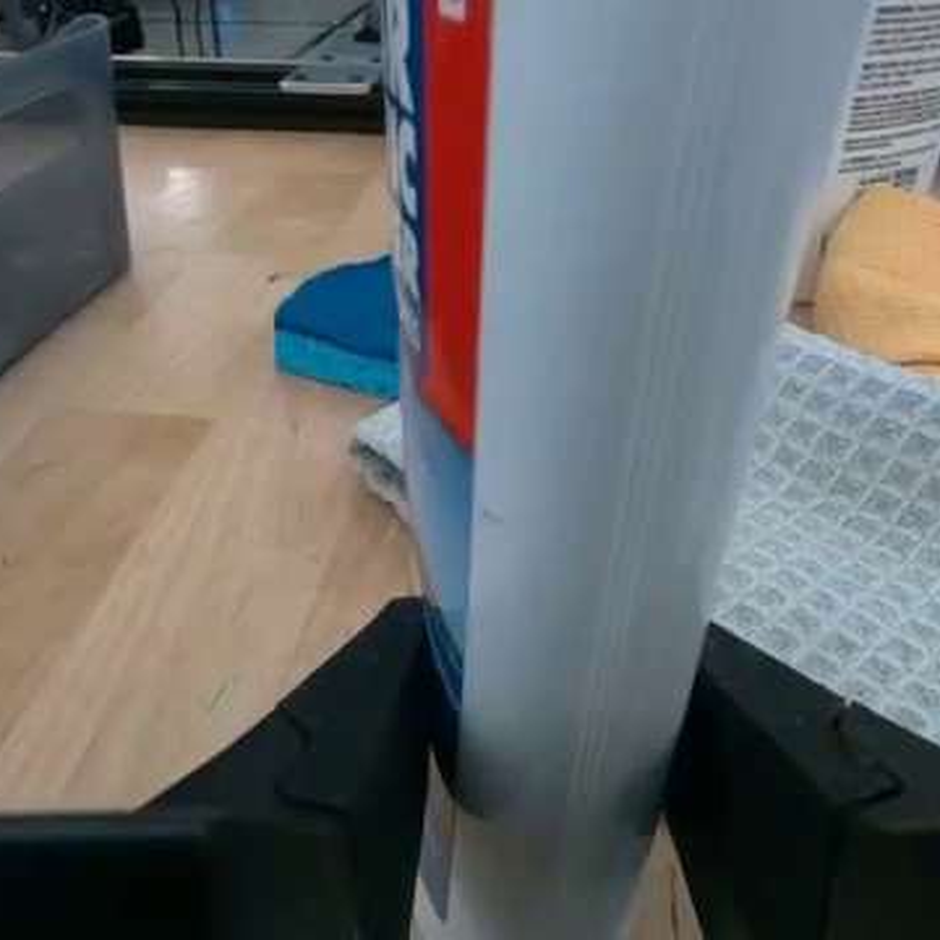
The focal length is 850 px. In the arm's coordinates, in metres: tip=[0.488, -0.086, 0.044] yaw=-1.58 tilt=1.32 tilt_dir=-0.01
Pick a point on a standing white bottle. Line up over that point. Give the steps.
Standing white bottle: at (586, 392)
Spot straight below the gripper: (501, 846)
Error right in the picture ≈ -0.002 m
Error up in the picture ≈ -0.028 m (as if seen from straight overhead; perspective puts the point's pixel above the landing spot)
Picture right, in the arm's axes = (cos(yaw), sin(yaw)) = (cos(-1.58), sin(-1.58)) = (-0.009, -1.000)
Picture up, in the arm's axes = (-sin(yaw), cos(yaw)) = (1.000, -0.009)
Move = error right * picture right + error up * picture up = -0.002 * (-0.009, -1.000) + (-0.028) * (1.000, -0.009) = (-0.028, 0.002) m
Goal = tip + move = (0.488, -0.086) + (-0.028, 0.002) = (0.460, -0.084) m
Distance to move = sqrt((-0.028)^2 + 0.002^2) = 0.028 m
Lined up to begin with (within 0.02 m)? 0.028 >= 0.02, so no
